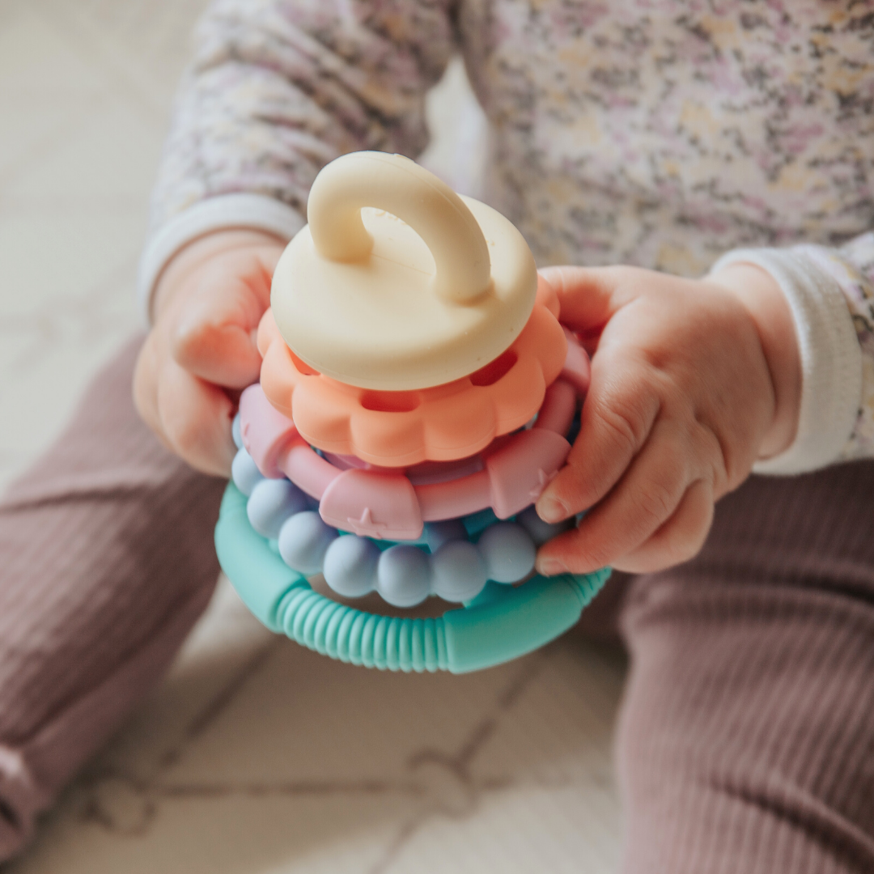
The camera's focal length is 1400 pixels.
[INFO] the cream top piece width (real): 5.6 centimetres.
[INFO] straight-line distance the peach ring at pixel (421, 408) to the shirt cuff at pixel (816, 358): 13.0 centimetres.
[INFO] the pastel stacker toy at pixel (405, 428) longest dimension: 11.9 centimetres.
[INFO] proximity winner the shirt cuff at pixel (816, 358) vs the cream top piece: The cream top piece.
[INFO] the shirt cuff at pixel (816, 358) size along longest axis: 6.1 centimetres.
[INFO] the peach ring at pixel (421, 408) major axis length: 6.5 centimetres.
